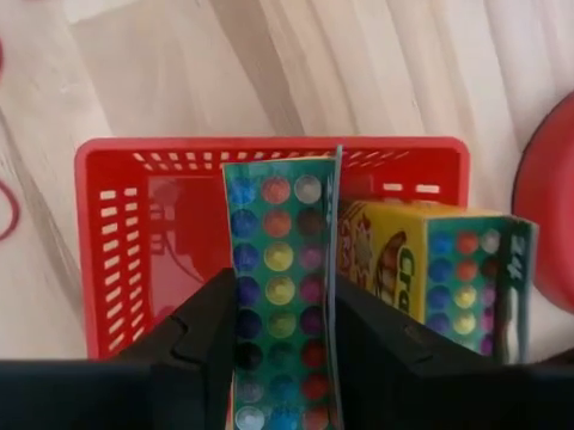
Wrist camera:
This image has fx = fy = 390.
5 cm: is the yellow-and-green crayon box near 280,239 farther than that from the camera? yes
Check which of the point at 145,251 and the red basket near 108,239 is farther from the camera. the point at 145,251
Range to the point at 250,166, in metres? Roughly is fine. 0.10 m
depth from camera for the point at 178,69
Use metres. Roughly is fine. 0.19 m
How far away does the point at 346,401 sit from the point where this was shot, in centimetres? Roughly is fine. 9 cm
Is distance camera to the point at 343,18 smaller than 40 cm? yes
